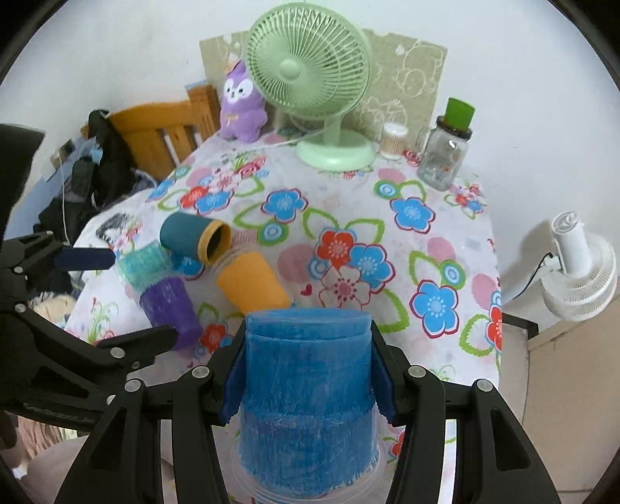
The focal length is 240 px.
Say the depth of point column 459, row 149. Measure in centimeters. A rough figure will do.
about 33 centimeters
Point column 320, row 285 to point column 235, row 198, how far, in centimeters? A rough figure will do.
about 23 centimeters
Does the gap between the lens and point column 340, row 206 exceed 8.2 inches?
yes
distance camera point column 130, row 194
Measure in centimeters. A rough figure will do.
about 78 centimeters
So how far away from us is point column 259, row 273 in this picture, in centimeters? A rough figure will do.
about 26 centimeters
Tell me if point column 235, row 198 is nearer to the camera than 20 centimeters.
no
